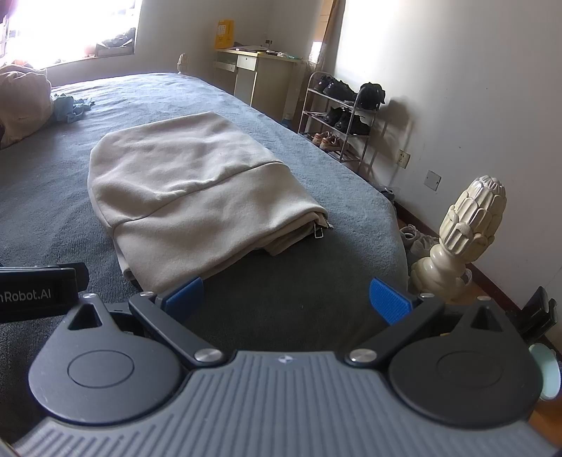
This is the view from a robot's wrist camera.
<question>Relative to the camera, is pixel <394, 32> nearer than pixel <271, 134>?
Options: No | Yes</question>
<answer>No</answer>
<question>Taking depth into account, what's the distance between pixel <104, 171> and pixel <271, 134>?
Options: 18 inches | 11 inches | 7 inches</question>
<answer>18 inches</answer>
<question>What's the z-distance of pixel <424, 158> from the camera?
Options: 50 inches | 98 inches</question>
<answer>50 inches</answer>
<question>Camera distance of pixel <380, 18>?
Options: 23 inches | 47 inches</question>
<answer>47 inches</answer>
